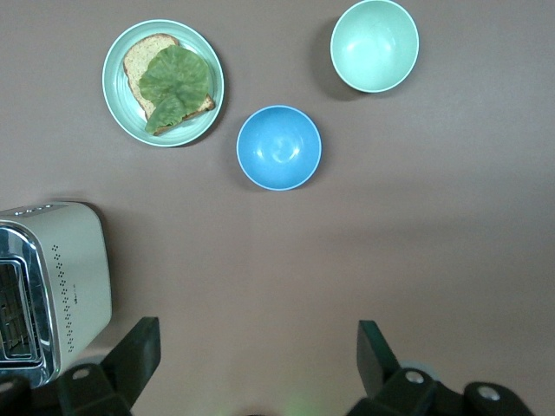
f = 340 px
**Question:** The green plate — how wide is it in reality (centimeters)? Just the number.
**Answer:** 19.7

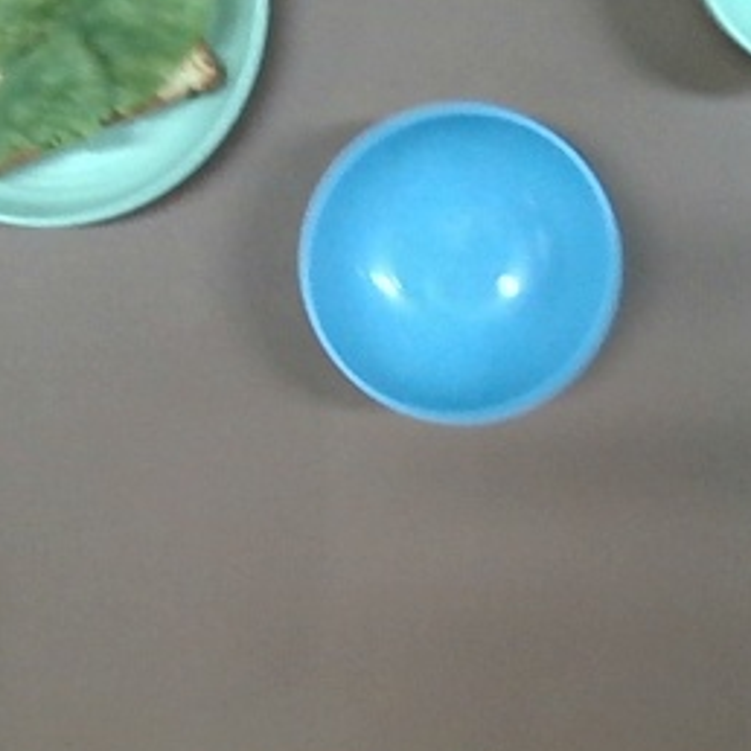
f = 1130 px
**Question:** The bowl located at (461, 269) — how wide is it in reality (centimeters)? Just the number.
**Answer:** 13.7

